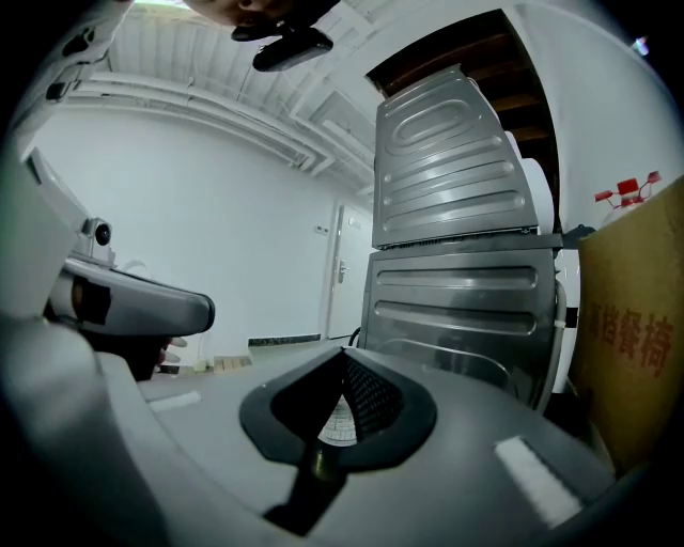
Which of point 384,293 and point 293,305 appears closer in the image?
point 384,293

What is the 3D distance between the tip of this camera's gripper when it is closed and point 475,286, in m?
0.34

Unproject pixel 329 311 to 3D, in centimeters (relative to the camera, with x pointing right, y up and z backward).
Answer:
(-20.9, -57.9, -212.5)

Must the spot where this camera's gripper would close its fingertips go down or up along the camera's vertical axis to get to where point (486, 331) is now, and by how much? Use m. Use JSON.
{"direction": "down", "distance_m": 0.078}

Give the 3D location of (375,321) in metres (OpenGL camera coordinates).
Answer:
(0.093, -0.160, -0.472)

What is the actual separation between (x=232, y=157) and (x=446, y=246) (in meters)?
2.08

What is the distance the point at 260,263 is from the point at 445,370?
1.72m

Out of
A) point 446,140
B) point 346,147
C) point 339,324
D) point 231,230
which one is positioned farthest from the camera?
point 339,324

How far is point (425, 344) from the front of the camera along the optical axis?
0.35 m

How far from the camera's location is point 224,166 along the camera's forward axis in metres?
1.27

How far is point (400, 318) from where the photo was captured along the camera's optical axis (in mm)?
415

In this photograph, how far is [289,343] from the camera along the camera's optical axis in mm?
1741

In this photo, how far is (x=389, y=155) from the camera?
0.53 metres

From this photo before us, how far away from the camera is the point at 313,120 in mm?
1289

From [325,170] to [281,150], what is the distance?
2.264 feet

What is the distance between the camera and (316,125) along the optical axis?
4.220ft

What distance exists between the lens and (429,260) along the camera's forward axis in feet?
1.25

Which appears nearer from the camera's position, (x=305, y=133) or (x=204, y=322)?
(x=204, y=322)

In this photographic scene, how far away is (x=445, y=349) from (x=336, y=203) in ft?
7.55

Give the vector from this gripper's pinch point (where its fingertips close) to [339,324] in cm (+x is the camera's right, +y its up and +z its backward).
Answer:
(-7.7, -74.5, -212.8)

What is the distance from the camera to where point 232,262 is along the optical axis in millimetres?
1376

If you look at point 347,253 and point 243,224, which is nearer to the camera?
point 243,224

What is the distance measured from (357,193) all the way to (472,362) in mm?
2644

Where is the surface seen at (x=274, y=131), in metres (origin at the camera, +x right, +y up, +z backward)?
(-0.737, 1.420, -1.293)

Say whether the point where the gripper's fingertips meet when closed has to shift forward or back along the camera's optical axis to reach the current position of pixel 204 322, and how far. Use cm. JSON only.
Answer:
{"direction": "back", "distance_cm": 2.8}

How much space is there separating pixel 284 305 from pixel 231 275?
0.66 meters

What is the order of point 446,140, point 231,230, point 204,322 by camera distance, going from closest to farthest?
point 204,322
point 446,140
point 231,230
